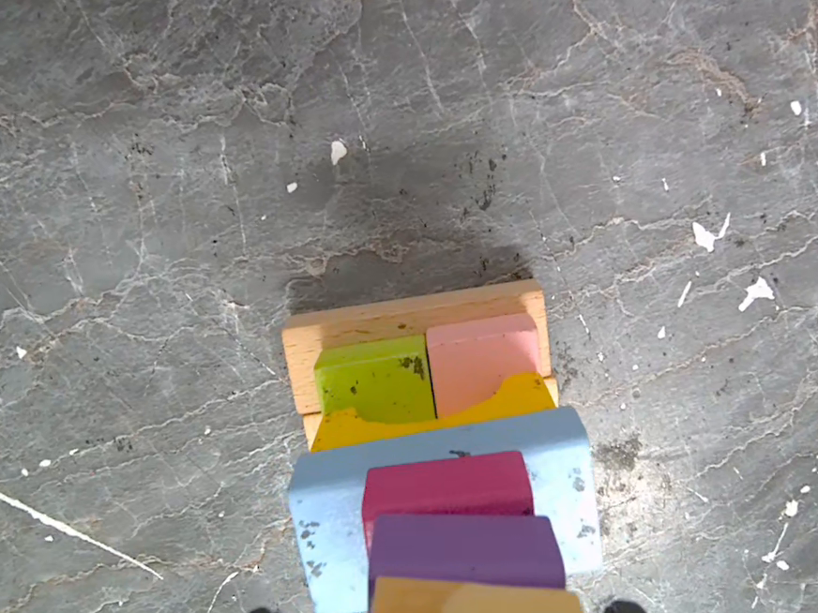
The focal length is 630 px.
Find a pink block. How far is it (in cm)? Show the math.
Pixel: (478, 351)
Opposite edges: (432, 373), (538, 356)
Size in the image = √((538 - 432)² + (373 - 356)²) = 107 px
Real size ≈ 2.8 cm
Distance = focal length × real size / size in the image = 630 × 2.8 / 107 = 16.5 cm
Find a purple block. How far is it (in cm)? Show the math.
Pixel: (429, 546)
Opposite edges: (369, 553), (559, 550)
Size in the image = √((559 - 369)² + (553 - 550)²) = 190 px
Real size ≈ 3.0 cm
Distance = focal length × real size / size in the image = 630 × 3.0 / 190 = 9.9 cm
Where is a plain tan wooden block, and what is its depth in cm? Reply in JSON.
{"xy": [316, 332], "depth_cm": 17.7}
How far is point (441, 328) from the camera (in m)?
0.175
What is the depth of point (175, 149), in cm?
17.9
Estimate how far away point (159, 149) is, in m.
0.179
